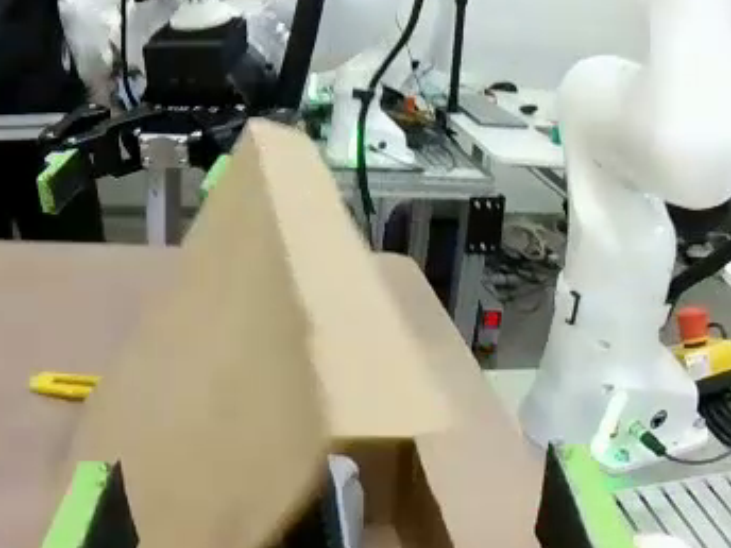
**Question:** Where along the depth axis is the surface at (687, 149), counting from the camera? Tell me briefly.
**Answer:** The camera is separated from the surface at (687, 149) by 59.3 centimetres.

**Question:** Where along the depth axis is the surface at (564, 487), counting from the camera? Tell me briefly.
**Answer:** The camera is separated from the surface at (564, 487) by 12.7 centimetres.

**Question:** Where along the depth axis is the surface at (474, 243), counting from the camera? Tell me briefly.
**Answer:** The camera is separated from the surface at (474, 243) by 189.8 centimetres.

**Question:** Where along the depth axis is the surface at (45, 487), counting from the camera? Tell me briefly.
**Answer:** The camera is separated from the surface at (45, 487) by 44.8 centimetres.

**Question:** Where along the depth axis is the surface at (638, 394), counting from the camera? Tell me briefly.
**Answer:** The camera is separated from the surface at (638, 394) by 74.8 centimetres.

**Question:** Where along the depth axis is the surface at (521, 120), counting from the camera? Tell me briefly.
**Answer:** The camera is separated from the surface at (521, 120) by 221.2 centimetres.

